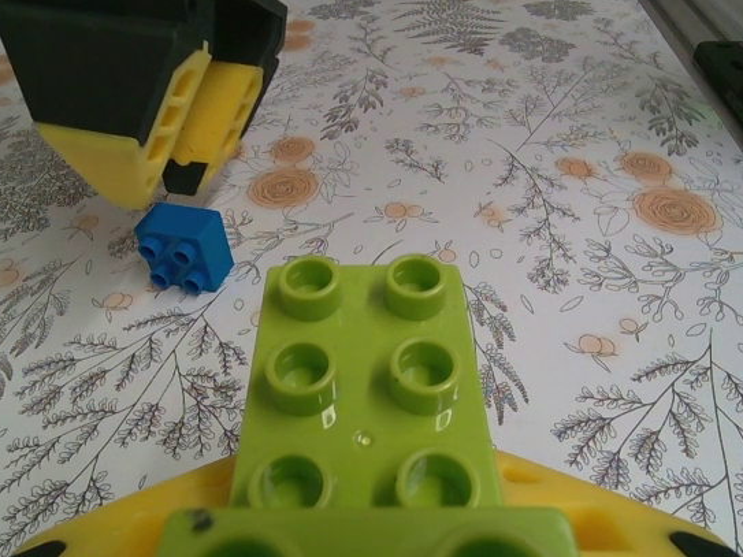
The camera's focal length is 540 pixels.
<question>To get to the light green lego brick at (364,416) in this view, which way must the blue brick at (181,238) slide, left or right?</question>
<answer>Right</answer>
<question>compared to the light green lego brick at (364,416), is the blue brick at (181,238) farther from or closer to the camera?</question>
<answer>Farther</answer>
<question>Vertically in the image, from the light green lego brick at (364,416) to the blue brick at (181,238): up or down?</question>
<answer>Up</answer>
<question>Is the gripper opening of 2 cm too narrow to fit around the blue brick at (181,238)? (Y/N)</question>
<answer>Y</answer>
